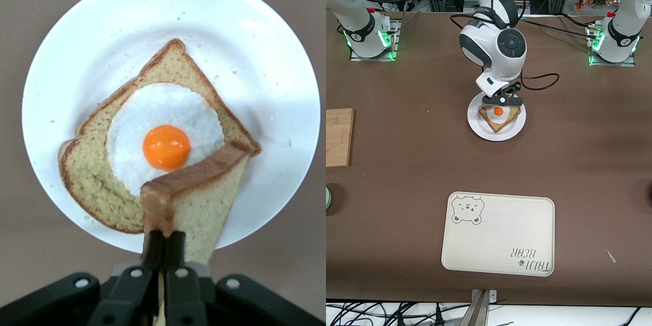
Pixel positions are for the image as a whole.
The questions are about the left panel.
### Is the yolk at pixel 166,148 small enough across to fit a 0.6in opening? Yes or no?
no

